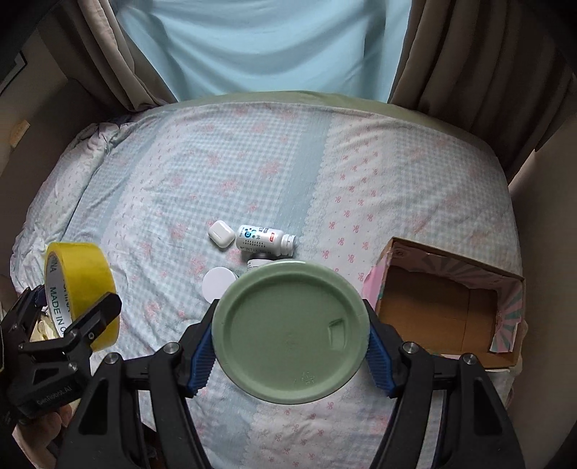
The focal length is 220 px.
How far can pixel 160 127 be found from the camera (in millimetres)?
642

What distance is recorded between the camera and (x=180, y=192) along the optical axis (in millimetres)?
512

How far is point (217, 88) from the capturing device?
0.842m

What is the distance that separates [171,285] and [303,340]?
43.3 cm

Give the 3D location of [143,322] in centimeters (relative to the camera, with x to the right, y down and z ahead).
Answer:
(-32.7, 17.1, 40.1)

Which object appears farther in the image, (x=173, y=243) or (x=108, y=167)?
(x=108, y=167)

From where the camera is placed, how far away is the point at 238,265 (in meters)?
0.427

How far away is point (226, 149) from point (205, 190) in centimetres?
13.7

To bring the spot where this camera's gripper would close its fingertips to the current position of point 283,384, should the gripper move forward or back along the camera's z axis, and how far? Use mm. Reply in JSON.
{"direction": "back", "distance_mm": 45}

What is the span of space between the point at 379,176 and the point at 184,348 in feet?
1.618

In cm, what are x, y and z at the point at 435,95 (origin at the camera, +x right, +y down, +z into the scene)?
(46.6, -48.0, 45.9)

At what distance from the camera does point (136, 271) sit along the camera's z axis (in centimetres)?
45.1

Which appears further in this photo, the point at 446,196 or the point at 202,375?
the point at 446,196

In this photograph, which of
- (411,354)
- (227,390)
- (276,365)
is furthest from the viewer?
(227,390)

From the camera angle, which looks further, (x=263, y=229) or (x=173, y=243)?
(x=173, y=243)

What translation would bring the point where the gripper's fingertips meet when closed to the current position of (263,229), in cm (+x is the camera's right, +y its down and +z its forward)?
(-4.8, -6.8, 27.7)

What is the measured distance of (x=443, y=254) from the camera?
27.9 centimetres

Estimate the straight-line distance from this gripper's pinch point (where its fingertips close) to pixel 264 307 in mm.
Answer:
47

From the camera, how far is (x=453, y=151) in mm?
446

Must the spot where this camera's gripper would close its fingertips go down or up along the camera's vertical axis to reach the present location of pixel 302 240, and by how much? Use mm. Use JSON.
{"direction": "up", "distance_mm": 49}

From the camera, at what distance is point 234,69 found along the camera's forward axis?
73.0 centimetres

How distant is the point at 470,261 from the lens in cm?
26.5

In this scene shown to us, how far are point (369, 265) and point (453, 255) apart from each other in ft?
0.524

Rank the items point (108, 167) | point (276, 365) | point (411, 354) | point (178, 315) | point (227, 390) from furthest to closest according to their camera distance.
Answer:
point (108, 167) → point (178, 315) → point (227, 390) → point (276, 365) → point (411, 354)

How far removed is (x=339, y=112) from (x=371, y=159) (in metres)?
0.188

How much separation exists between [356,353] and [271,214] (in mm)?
394

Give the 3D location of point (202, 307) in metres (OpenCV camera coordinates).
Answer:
(-0.171, 0.121, 0.405)
